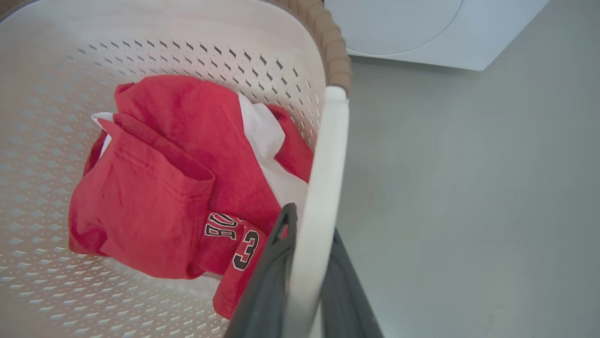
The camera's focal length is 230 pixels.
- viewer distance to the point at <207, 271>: 17.0 centimeters
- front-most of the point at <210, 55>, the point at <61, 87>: The point at <210, 55>
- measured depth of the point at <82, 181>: 18.0 centimeters
